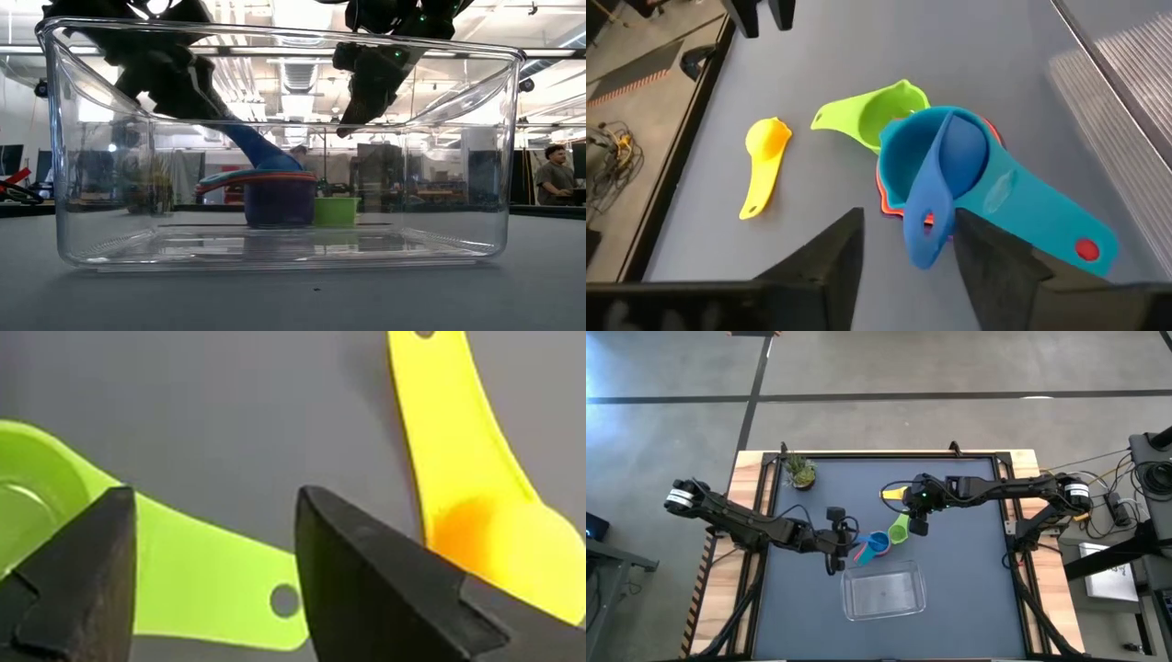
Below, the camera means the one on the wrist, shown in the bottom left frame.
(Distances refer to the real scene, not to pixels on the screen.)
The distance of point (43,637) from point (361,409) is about 20.9 centimetres.
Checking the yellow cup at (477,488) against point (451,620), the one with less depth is point (451,620).
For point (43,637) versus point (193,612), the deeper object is point (193,612).
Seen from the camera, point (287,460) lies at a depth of 24.8 centimetres.
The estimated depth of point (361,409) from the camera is 26.0 centimetres.
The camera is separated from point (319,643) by 10.2 centimetres.
